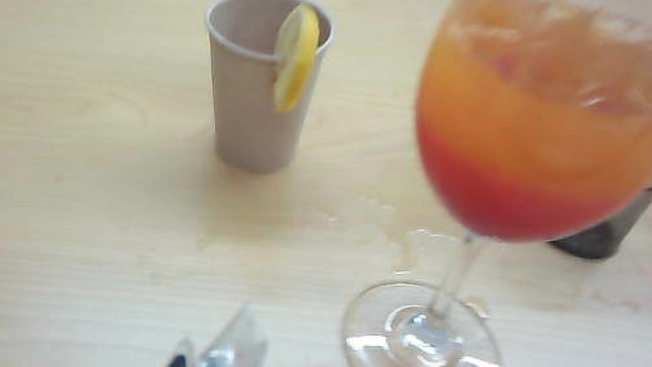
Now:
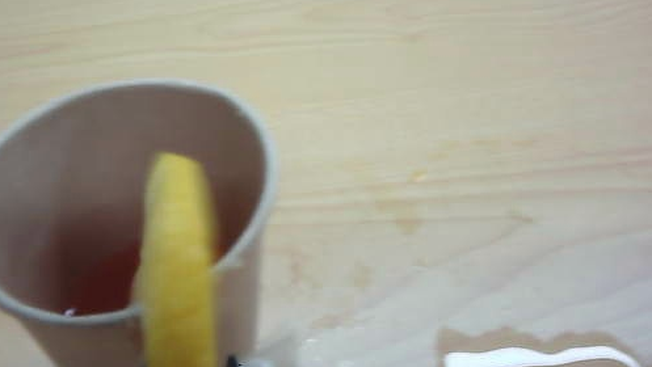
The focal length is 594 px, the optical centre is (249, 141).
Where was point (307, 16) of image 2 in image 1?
[353, 3]
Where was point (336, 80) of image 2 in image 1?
[363, 41]
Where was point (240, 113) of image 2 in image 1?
[324, 11]
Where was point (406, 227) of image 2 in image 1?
[385, 114]
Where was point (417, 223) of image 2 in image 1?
[392, 114]
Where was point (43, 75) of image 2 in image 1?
[183, 1]
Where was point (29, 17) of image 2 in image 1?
out of view
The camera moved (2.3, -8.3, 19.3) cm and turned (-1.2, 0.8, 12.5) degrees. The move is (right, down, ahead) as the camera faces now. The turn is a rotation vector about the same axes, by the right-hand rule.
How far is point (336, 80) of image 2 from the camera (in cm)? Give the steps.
In image 1: (363, 41)
Lens distortion: small
Corrected for the turn = (363, 41) rotated by (1.2, -0.8, -12.5) degrees = (329, 7)
Shift in y = 7 - 80 = -73 px
Pixels from centre = 7 - 141 = -134 px
Depth = (focal length * move down - pixels from centre * move ahead) / shift = (594 * (-8.3) - (-134) * 19.3) / (-73) = (-4930.2 - (-2586.2)) / (-73) = -2344 / (-73) = 32.1 cm
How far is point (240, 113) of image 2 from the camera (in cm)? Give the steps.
In image 1: (324, 11)
Lens distortion: small
Corrected for the turn = (324, 11) rotated by (1.2, -0.8, -12.5) degrees = (285, -14)
Shift in y = -14 - 113 = -127 px
Pixels from centre = -14 - 141 = -155 px
Depth = (focal length * move down - pixels from centre * move ahead) / shift = (594 * (-8.3) - (-155) * 19.3) / (-127) = (-4930.2 - (-2991.5)) / (-127) = -1938.7 / (-127) = 15.3 cm
